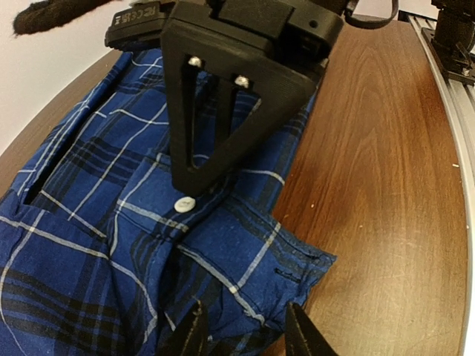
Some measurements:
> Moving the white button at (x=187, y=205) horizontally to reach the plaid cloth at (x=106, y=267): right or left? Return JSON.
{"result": "left"}
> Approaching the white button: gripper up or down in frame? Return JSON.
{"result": "up"}
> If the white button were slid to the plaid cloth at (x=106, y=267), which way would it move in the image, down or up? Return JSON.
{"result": "down"}
